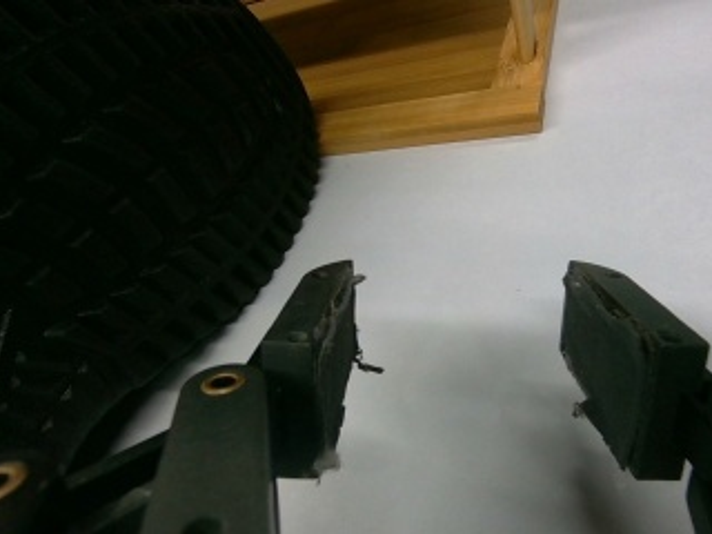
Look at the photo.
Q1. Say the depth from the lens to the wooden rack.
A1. 240 mm

